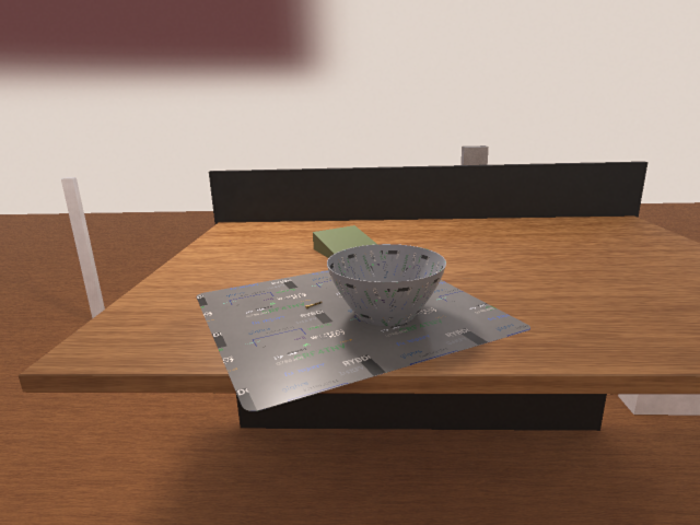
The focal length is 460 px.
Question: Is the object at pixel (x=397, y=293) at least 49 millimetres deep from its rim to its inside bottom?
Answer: yep

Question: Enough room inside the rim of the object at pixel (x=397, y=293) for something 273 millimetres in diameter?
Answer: nope

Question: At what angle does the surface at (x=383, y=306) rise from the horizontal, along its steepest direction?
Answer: 62 deg

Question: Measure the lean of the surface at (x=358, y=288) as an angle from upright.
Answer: 18 deg

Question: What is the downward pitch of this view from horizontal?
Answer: 19 deg

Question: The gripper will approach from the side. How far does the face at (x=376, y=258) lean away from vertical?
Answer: 22 deg

